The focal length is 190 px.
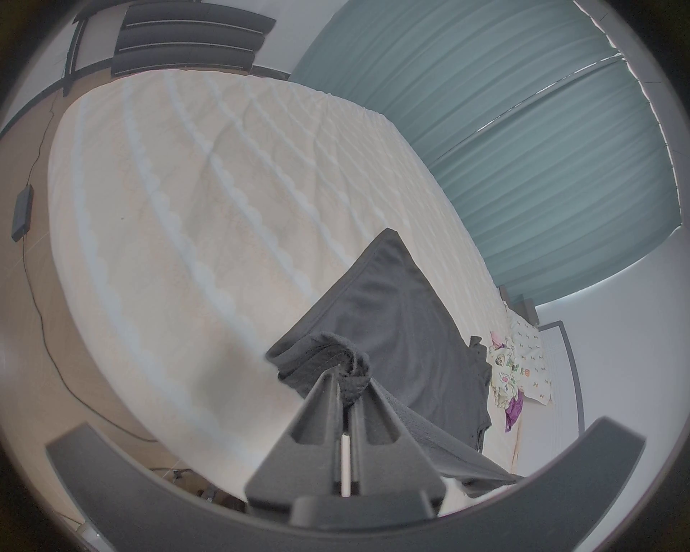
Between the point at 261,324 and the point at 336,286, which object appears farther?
the point at 336,286

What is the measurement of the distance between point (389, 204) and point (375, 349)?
0.32 metres

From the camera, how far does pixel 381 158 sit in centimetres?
51.5

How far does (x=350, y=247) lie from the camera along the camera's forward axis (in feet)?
0.88

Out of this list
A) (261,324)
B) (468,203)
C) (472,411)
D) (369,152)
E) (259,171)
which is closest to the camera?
(261,324)

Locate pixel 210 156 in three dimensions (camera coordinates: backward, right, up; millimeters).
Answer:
(-166, -156, 140)

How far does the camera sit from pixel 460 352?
1.238 feet

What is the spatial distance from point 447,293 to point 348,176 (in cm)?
36.9

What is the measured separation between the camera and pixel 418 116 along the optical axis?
1.11 meters

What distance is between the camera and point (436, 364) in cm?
29.5

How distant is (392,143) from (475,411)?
1.02 meters

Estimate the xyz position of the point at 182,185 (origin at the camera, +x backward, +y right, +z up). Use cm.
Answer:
(-13.8, -15.9, 9.0)

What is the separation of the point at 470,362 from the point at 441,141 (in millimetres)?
1504

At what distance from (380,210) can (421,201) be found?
0.32 metres

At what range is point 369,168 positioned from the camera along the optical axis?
0.43m

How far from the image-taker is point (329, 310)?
0.20m

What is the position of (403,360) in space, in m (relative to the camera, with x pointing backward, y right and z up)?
(-0.242, 0.083, -0.118)

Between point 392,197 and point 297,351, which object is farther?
point 392,197

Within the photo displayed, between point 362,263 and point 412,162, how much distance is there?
2.676ft

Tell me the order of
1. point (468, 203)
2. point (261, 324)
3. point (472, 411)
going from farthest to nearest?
point (468, 203) → point (472, 411) → point (261, 324)

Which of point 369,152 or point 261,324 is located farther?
point 369,152

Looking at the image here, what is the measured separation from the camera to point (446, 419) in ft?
0.87

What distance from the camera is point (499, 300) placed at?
3.457 feet
